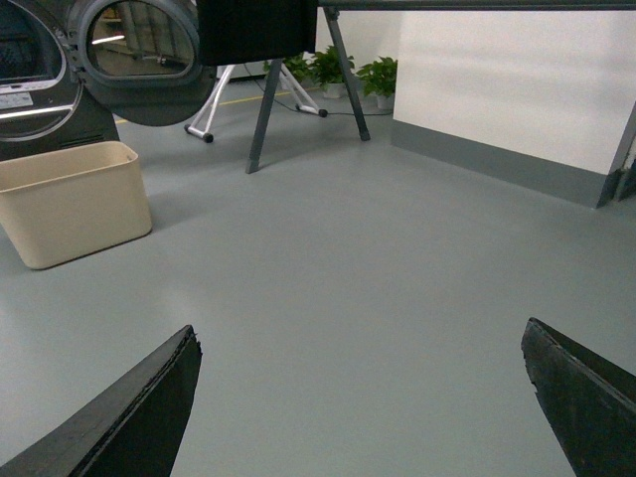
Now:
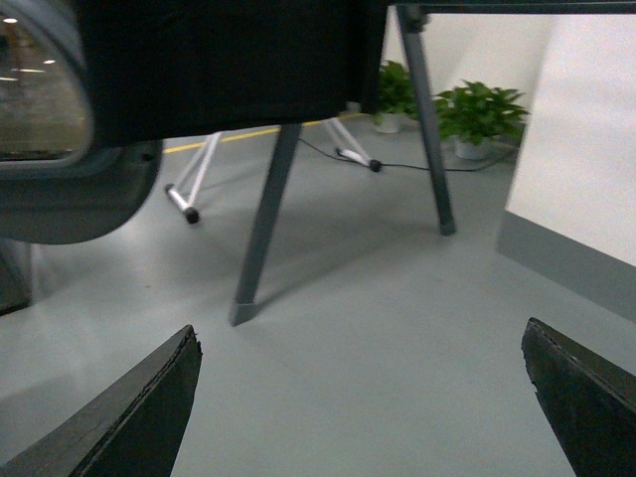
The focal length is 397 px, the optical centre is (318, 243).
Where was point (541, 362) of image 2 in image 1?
on the gripper
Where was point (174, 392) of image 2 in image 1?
on the gripper
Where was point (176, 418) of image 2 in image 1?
on the gripper
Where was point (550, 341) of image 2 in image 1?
on the gripper
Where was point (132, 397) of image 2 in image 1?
on the gripper
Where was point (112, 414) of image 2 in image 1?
on the gripper
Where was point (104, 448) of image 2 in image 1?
on the gripper
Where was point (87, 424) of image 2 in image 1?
on the gripper
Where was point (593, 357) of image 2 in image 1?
on the gripper
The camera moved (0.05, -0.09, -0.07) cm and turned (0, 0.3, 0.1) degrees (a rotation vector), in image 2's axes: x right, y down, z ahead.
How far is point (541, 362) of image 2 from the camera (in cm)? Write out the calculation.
Same point in image 1: it moves with the camera, so can't triangulate
Depth by eye ≈ 9.2 cm
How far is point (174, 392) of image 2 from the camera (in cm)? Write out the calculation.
Same point in image 1: it moves with the camera, so can't triangulate
Depth by eye ≈ 8.5 cm
